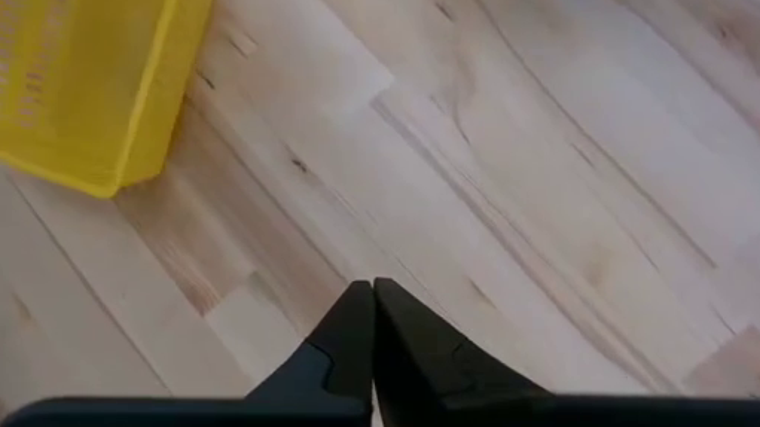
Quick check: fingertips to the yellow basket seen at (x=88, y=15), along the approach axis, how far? ~23.6 cm.
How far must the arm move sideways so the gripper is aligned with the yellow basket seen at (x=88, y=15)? 16.2 cm to the left.
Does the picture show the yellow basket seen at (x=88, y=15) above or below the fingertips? Above.
